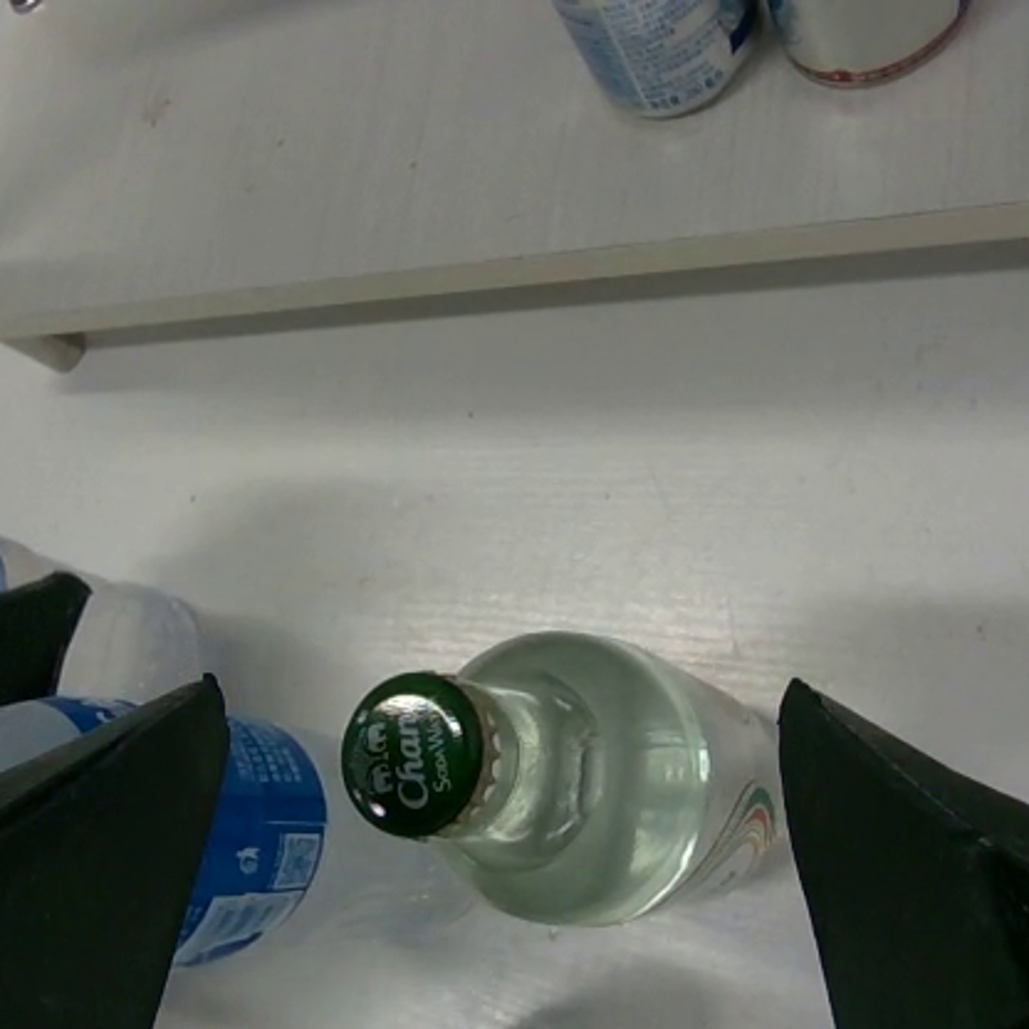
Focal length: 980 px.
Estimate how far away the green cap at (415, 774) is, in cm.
15.6
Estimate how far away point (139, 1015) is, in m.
0.119
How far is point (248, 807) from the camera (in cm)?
22.3
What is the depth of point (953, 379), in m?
0.299
